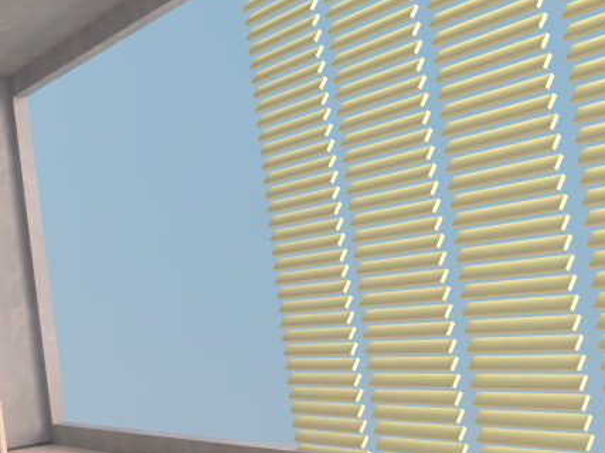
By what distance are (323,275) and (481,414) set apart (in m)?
1.06

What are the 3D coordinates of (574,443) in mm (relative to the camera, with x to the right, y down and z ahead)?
(876, 706, 4122)

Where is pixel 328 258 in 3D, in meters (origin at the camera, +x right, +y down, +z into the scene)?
(0.10, 0.13, 5.27)

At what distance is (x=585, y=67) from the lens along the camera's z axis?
13.1 ft

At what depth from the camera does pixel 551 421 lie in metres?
4.21

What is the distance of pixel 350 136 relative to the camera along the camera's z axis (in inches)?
200

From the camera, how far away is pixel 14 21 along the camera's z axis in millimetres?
6802

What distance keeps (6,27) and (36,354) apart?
2.40 metres

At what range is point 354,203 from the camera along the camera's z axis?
5.09 m

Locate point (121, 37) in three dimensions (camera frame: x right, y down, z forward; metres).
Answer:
(-0.99, -1.03, 6.91)

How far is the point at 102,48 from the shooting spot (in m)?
7.15

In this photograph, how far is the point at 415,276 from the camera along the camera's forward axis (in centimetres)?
479

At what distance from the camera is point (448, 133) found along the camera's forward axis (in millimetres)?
4538

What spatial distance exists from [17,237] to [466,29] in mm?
4642

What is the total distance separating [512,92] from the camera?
426 cm

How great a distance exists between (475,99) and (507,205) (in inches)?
15.4

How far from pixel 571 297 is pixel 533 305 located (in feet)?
0.55
